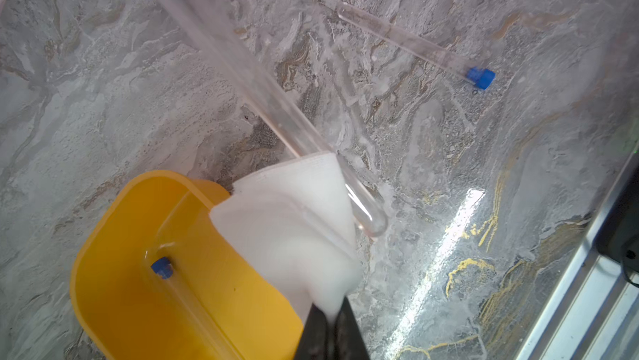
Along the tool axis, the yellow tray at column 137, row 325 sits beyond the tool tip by 3.3 in.
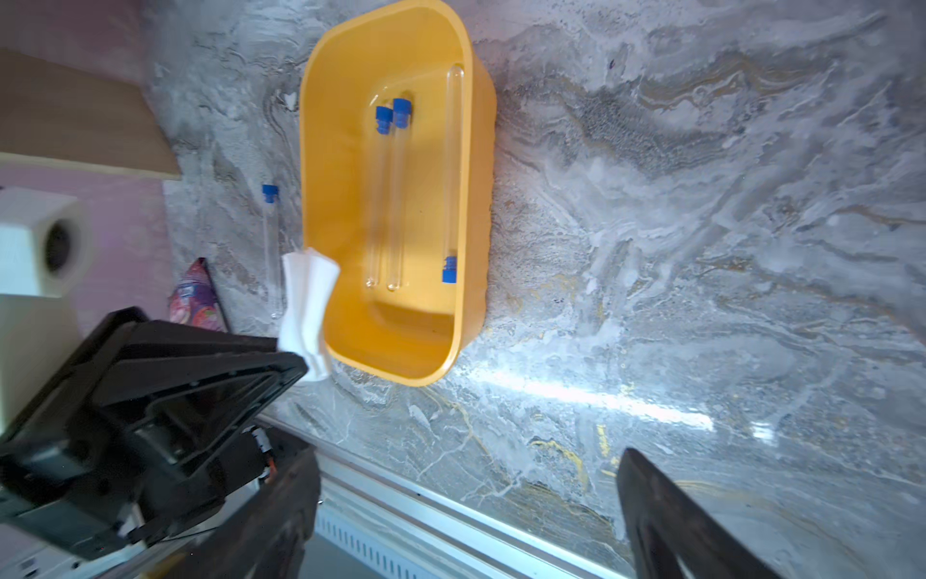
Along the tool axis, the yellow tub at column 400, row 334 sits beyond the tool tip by 7.8 in.
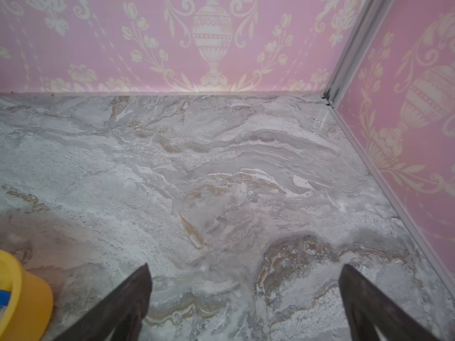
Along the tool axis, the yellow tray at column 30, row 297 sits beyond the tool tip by 1.5 in.
